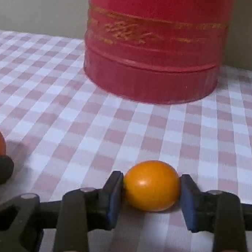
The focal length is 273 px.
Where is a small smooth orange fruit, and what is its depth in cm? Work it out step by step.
Pixel: (151, 185)
Edges: (152, 160), (152, 212)
Span in pixels = 212 - 160 = 52 px
True span ~ 2.7 cm
Distance = focal length * true span / span in pixels = 273 * 2.7 / 52 = 14.2 cm
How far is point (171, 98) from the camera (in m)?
0.254
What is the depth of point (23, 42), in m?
0.337
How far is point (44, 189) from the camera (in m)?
0.160
